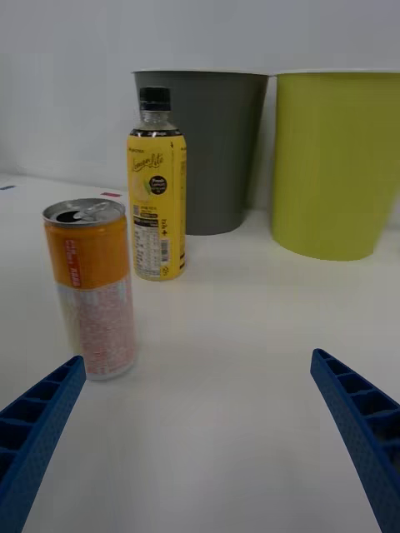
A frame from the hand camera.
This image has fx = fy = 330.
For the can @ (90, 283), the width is 2 inches.
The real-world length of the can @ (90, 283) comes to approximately 5 inches.
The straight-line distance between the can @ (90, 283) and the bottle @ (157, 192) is 6 inches.
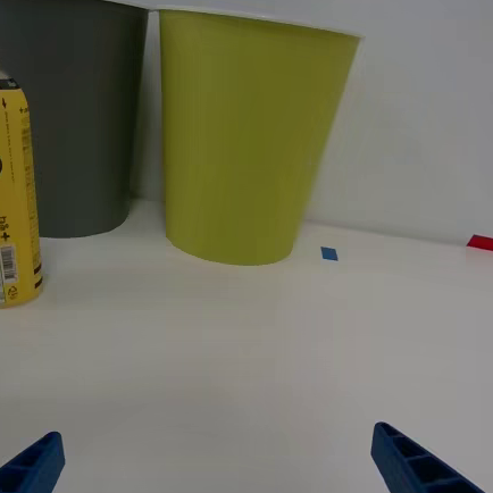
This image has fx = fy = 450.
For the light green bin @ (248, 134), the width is 7 inches.
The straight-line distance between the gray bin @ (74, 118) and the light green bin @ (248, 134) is 7 inches.
